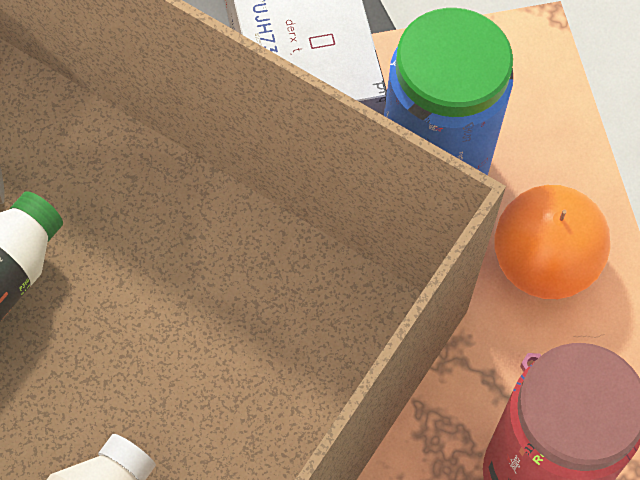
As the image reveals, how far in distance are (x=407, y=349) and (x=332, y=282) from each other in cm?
16.5

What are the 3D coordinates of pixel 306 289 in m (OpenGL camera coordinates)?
(-0.008, -0.030, -0.869)

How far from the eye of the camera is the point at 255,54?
0.745 metres

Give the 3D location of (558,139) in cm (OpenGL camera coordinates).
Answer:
(15.4, 6.5, -91.9)

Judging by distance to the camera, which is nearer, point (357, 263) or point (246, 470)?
point (246, 470)

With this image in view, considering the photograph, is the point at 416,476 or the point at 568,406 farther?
the point at 416,476

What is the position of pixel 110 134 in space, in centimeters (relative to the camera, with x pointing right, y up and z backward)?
(-13.4, 6.8, -91.1)

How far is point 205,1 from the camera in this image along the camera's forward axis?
3.150ft

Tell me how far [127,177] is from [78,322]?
0.332ft

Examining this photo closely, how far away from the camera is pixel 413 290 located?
2.854ft

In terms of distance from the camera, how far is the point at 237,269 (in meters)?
0.873

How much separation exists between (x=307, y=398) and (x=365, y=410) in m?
0.148

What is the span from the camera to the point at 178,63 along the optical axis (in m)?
0.809

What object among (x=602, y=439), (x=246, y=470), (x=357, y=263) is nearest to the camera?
(x=602, y=439)

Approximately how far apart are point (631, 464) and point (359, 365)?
6.66 inches

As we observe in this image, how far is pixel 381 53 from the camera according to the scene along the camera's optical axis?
944mm

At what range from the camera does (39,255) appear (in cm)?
82.2

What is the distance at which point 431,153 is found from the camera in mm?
720

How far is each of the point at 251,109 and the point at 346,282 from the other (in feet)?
0.437

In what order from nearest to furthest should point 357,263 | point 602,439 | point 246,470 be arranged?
1. point 602,439
2. point 246,470
3. point 357,263

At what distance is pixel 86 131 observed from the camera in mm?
911

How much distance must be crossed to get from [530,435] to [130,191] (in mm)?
322
